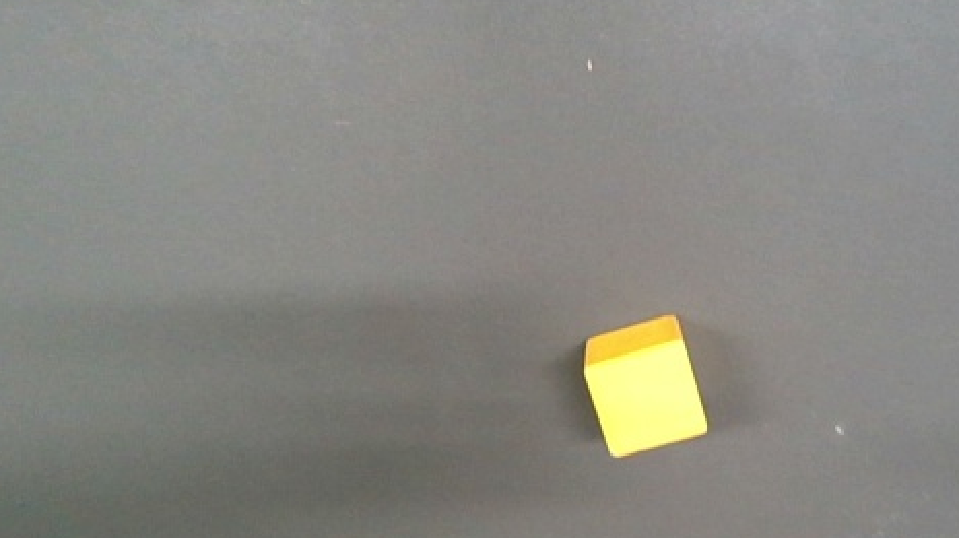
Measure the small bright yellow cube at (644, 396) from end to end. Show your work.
Physical size ≈ 6.3 cm
Edges: (625, 329), (659, 445)
Size in the image = √((659 - 625)² + (445 - 329)²) = 121 px
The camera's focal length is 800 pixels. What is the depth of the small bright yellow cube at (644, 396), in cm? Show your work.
Depth = focal length · physical size / size in the image = 800 · 6.3 / 121 = 41.7 cm
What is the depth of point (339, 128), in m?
0.402
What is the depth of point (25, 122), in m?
0.406
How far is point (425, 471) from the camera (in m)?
0.463
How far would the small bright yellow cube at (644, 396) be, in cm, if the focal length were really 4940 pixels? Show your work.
Depth = focal length · physical size / size in the image = 4940 · 6.3 / 121 = 257.2 cm
